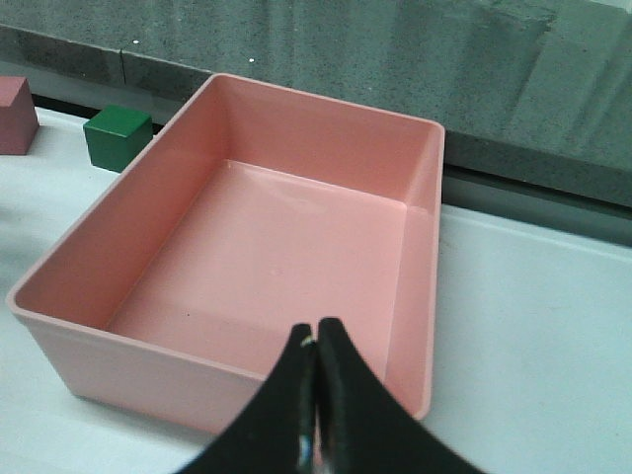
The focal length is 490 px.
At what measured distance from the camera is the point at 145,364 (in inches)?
10.81

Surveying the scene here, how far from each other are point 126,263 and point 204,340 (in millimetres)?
87

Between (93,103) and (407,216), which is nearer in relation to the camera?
(407,216)

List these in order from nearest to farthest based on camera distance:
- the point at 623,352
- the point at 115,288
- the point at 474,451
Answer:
the point at 474,451
the point at 115,288
the point at 623,352

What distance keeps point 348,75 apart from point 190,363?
39.9 centimetres

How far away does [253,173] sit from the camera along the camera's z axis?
546 mm

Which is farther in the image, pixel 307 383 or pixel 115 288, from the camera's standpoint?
pixel 115 288

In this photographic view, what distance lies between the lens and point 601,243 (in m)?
0.544

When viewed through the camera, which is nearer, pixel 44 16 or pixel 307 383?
pixel 307 383

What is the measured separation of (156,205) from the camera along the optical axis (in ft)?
1.363

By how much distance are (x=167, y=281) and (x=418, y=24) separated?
53.8 centimetres

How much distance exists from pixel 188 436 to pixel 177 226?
0.202m

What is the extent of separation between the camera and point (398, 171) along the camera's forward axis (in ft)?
1.712

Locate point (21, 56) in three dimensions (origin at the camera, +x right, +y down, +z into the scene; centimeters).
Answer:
(-32.5, -18.8, 54.7)

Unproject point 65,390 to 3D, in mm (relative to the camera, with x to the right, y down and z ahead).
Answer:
(-171, 114, 339)

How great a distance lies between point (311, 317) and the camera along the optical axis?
0.409m

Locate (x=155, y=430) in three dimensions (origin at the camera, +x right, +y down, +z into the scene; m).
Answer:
(-0.105, 0.136, 0.327)

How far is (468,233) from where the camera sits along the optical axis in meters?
0.525

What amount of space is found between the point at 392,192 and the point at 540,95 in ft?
0.739

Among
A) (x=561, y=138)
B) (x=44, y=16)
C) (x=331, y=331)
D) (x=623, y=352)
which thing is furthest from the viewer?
(x=44, y=16)

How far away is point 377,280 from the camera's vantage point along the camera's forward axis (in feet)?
1.478

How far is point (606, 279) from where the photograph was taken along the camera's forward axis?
0.501 meters

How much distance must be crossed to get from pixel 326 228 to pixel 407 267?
99mm
